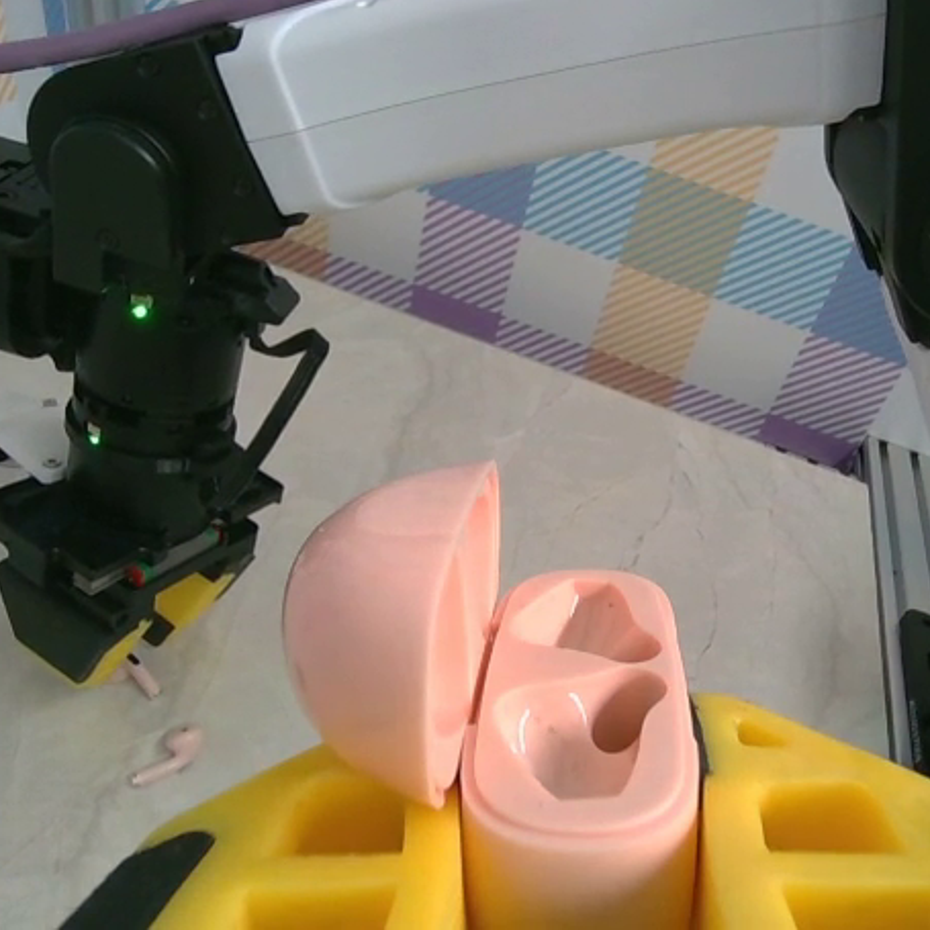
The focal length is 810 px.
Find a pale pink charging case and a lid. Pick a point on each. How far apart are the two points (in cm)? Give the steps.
Pale pink charging case: pixel (556, 689), depth ≈ 7.7 cm
Lid: pixel (393, 583), depth ≈ 7.1 cm
Difference in the image plane ≈ 1.8 cm
Depth difference = 7.7 - 7.1 = 0.6 cm
Distance = √(difference in the image plane² + depth difference²) = √(1.8² + 0.6²) = 1.9 cm
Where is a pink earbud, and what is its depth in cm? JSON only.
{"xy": [184, 740], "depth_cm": 35.5}
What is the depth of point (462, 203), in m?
0.699
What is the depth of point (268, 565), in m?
0.450
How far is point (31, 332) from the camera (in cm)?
28.0
